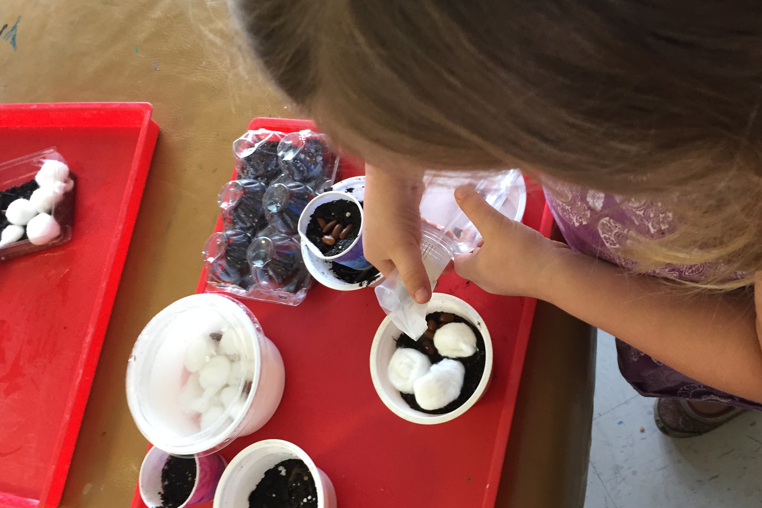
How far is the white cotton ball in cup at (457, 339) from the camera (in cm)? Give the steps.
Edge pixels: (433, 339), (476, 339)
Actual size ≈ 4.7 cm
Size in pixels = 476 − 433 = 43 px
Focal length ≈ 570 px
Distance from the camera = focal length × actual size / size in pixels = 570 × 4.7 / 43 = 62.3 cm
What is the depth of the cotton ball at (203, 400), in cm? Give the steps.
Edge pixels: (194, 411), (219, 386)
Actual size ≈ 4.1 cm
Size in pixels = √((219 − 194)² + (411 − 386)²) = 35 px
Distance from the camera = focal length × actual size / size in pixels = 570 × 4.1 / 35 = 66.8 cm
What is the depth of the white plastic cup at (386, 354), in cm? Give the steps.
Edge pixels: (435, 292), (435, 423)
Actual size ≈ 14.3 cm
Size in pixels = 423 − 292 = 131 px
Distance from the camera = focal length × actual size / size in pixels = 570 × 14.3 / 131 = 62.2 cm
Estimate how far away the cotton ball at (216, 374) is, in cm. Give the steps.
Edge pixels: (216, 355), (216, 390)
Actual size ≈ 4.0 cm
Size in pixels = 390 − 355 = 35 px
Distance from the camera = focal length × actual size / size in pixels = 570 × 4.0 / 35 = 65.1 cm
